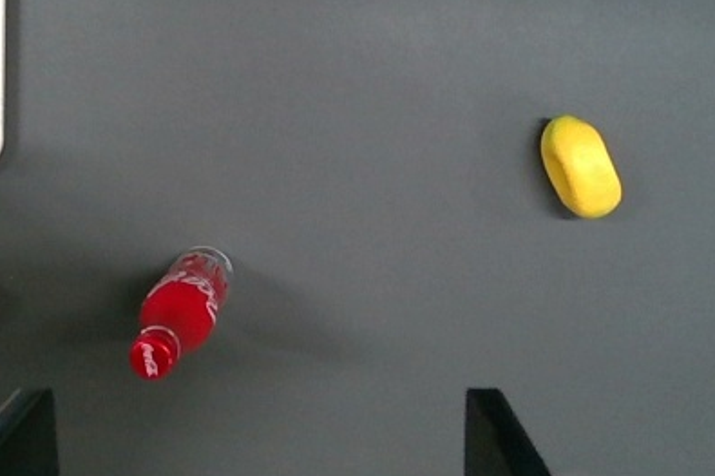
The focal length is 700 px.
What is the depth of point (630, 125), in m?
0.584
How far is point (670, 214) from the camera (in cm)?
59.2
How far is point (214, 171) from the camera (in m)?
0.599
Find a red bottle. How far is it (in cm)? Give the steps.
Location: (176, 317)
Edges: (153, 291), (207, 335)
Size in the image = sqrt((207 - 153)^2 + (335 - 291)^2) = 70 px
Physical size ≈ 4.9 cm
Distance = focal length * physical size / size in the image = 700 * 4.9 / 70 = 49.0 cm
